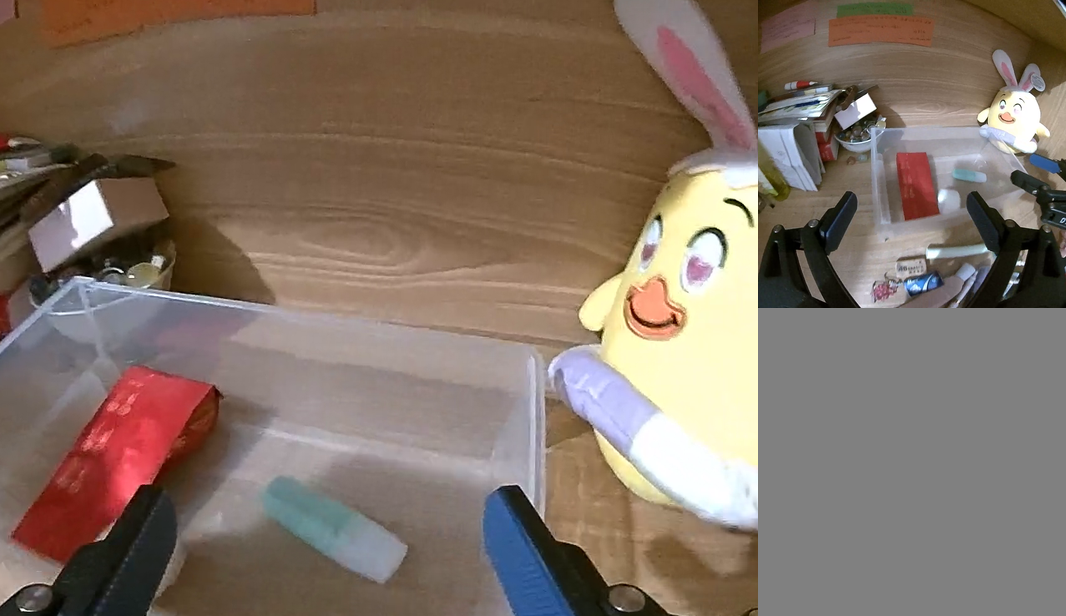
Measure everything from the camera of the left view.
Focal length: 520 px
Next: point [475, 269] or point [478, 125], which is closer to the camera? point [478, 125]
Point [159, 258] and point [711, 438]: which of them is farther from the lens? point [159, 258]
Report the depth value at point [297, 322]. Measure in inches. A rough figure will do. 10 inches
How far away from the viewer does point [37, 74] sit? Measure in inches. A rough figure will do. 12 inches
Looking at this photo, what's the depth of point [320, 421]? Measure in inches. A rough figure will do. 11 inches
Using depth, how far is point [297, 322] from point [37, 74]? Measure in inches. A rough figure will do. 12 inches
